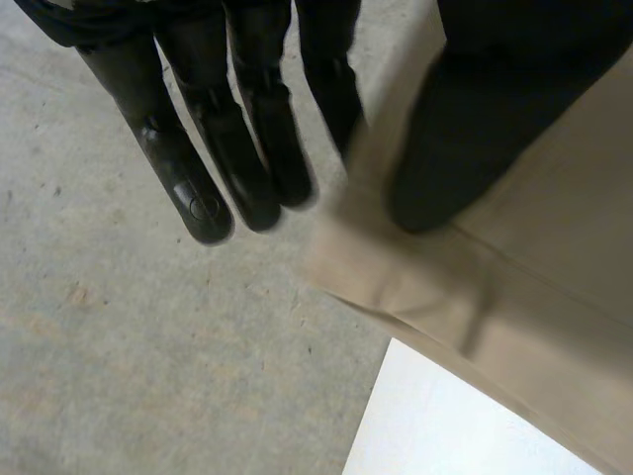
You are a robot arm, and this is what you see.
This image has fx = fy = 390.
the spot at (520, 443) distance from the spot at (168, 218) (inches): 18
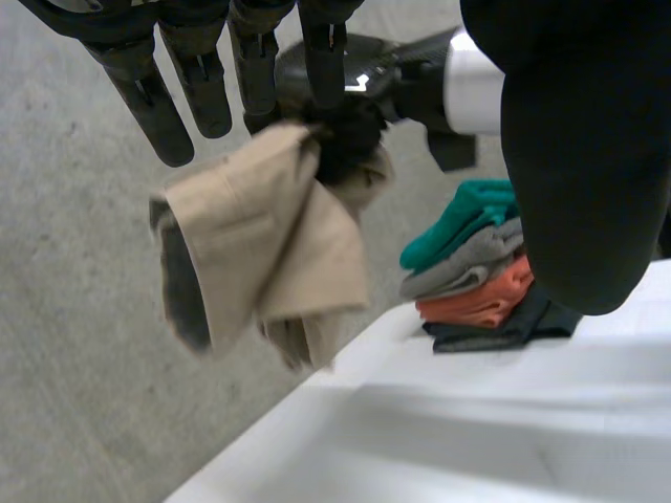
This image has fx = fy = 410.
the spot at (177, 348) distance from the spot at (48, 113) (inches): 16
